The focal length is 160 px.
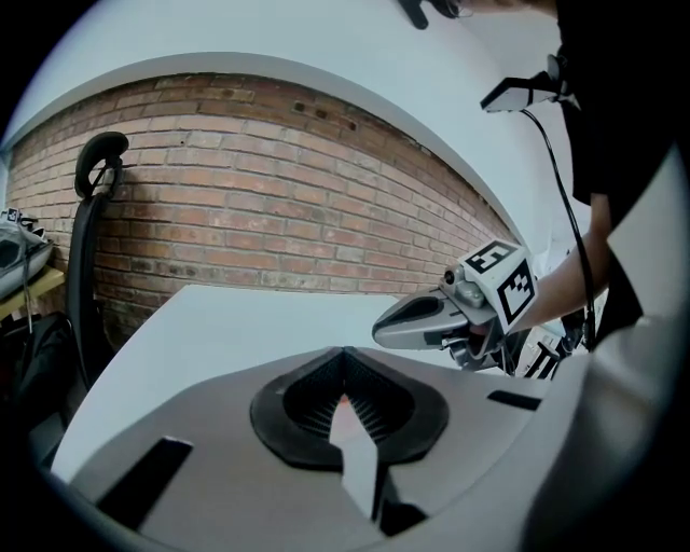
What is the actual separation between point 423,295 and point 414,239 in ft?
1.926

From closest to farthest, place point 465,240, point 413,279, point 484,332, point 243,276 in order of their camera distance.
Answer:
1. point 484,332
2. point 243,276
3. point 413,279
4. point 465,240

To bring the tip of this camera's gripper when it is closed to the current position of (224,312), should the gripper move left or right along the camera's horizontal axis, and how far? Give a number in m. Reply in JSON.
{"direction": "left", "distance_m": 0.307}

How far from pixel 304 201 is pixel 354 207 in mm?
177

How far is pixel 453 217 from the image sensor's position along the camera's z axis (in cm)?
78.9

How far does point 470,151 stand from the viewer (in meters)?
0.541

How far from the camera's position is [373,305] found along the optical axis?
1.986ft

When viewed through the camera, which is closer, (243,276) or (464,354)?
(464,354)

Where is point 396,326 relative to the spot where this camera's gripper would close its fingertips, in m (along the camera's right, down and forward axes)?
(0.048, 0.004, 0.059)

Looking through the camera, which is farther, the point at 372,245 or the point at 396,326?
the point at 372,245

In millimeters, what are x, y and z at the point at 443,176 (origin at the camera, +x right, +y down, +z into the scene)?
(503, -497, 682)

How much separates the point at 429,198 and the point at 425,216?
8.8 cm

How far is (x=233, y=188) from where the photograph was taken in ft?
1.294

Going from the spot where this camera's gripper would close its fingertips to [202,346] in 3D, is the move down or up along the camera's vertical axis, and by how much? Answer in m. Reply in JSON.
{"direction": "down", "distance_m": 0.081}

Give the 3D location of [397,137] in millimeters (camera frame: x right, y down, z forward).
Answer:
(215, -558, 534)

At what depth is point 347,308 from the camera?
54.0 centimetres

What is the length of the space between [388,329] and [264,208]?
18.97 inches

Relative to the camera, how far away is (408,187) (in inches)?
24.49

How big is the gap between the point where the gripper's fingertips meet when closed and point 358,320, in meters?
0.382

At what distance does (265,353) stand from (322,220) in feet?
1.399

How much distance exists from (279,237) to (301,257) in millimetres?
96

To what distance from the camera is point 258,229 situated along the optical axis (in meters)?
0.460

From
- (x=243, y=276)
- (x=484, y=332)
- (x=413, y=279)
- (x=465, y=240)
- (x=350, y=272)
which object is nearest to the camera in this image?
(x=484, y=332)

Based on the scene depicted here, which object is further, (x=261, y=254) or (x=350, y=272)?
(x=350, y=272)

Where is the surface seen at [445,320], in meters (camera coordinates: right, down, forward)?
(0.103, 0.048, 0.147)

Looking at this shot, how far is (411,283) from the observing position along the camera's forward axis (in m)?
0.786

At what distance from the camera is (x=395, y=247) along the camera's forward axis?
2.235 ft
